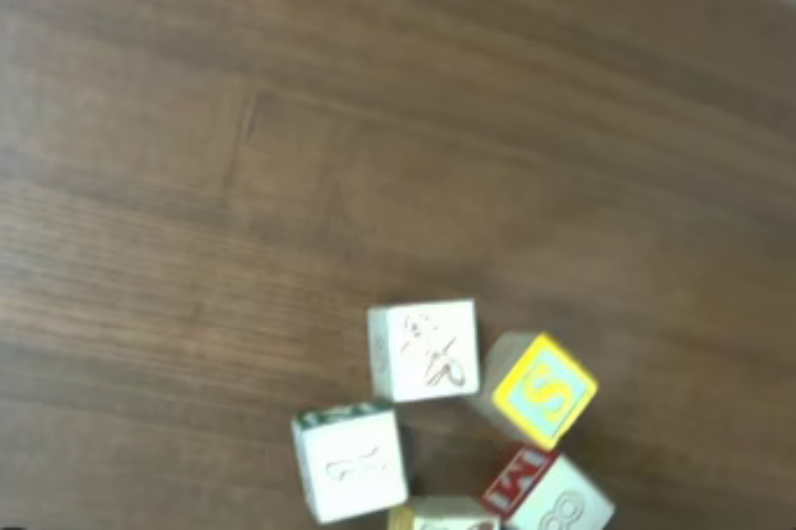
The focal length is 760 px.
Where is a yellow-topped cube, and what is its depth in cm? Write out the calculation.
Pixel: (541, 389)
Opposite edges: (490, 354), (575, 419)
Size in pixels = sqrt((575 - 490)^2 + (419 - 354)^2) = 107 px
True size ≈ 3.7 cm
Depth = focal length * true size / size in pixels = 760 * 3.7 / 107 = 26.3 cm
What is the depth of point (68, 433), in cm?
24.3
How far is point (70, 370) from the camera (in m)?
0.244
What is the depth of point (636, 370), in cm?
30.4
